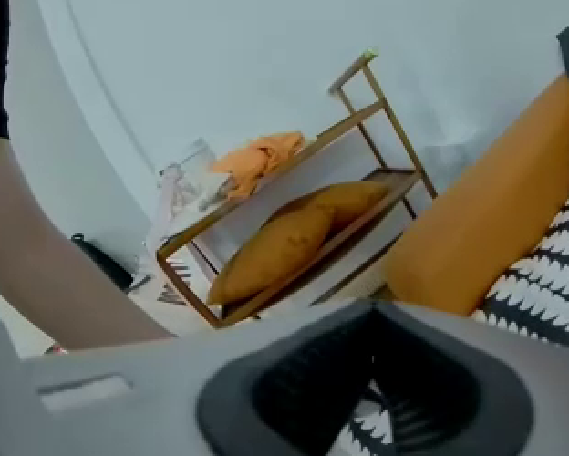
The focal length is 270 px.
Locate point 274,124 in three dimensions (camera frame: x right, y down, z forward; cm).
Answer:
(-5.3, -40.0, 106.2)

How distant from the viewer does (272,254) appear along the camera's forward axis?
2.255 ft

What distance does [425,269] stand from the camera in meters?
0.29

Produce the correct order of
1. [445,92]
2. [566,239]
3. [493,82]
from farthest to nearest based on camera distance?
[445,92] > [493,82] > [566,239]

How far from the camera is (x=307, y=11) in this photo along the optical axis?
95.3 centimetres

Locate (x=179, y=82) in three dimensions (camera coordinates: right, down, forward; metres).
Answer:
(-0.428, -0.522, 0.983)

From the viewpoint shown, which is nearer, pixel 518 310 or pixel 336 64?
pixel 518 310

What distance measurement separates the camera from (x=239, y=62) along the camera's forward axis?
99.3 centimetres

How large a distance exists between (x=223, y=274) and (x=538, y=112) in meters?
0.80

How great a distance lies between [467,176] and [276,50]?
97.8 centimetres

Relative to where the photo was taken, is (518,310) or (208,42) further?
(208,42)

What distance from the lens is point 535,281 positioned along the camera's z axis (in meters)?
0.27

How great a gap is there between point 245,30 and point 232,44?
0.267ft

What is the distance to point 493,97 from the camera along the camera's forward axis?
1.816ft

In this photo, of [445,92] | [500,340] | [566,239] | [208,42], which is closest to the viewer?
[500,340]

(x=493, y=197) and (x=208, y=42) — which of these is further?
(x=208, y=42)

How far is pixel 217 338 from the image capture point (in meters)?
0.08

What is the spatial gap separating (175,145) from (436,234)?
3.252 ft

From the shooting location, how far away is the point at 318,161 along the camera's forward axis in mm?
960

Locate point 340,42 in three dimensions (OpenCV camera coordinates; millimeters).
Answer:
(193, -763, 967)

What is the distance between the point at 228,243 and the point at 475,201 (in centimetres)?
78.6

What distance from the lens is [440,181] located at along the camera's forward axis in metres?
0.94

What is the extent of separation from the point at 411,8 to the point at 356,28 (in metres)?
0.32
